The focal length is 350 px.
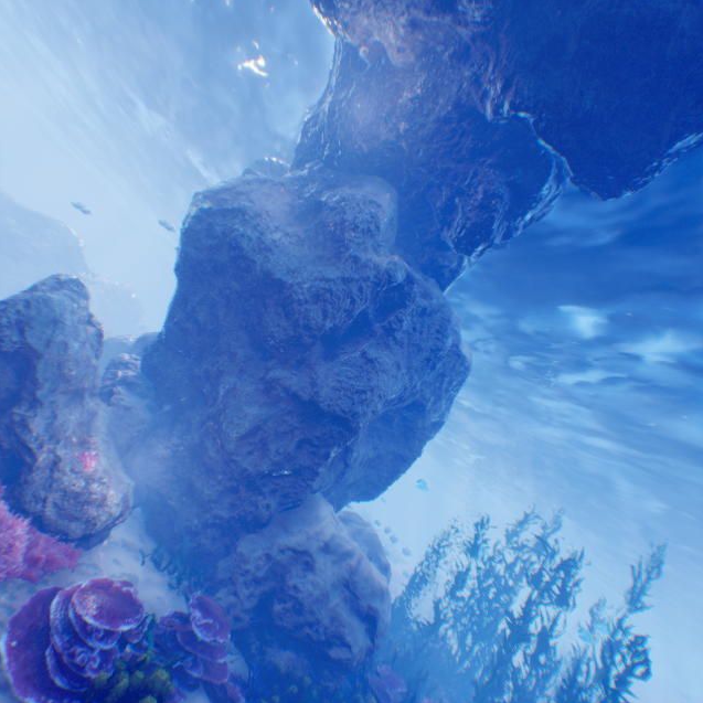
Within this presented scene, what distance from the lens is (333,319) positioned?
28.2 ft

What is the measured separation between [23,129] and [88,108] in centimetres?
4704

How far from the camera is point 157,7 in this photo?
534 inches

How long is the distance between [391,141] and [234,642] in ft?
37.8

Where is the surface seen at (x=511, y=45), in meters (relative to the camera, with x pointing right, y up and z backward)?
(2.61, 4.99, -5.78)

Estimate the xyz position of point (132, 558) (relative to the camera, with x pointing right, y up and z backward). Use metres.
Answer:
(-4.57, -4.34, -7.37)

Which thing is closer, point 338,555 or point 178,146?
point 338,555

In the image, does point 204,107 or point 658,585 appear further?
point 658,585

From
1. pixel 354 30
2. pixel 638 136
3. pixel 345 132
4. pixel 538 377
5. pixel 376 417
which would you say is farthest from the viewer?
pixel 538 377

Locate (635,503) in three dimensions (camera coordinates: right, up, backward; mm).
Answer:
(15146, -8133, -18870)

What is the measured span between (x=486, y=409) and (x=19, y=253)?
29696 mm

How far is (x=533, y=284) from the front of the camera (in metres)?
11.8

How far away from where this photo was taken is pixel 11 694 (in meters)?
3.91

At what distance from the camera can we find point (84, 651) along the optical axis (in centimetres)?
434

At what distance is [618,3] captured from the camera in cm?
497

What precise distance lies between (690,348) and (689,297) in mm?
1921

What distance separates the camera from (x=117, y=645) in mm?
4758

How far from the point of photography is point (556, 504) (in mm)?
27194

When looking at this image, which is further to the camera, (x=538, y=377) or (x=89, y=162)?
(x=89, y=162)

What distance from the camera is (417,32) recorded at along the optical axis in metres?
6.29

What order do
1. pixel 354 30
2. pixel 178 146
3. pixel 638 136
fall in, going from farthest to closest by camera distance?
pixel 178 146, pixel 354 30, pixel 638 136

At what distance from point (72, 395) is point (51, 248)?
2290cm

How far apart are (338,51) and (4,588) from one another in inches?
472
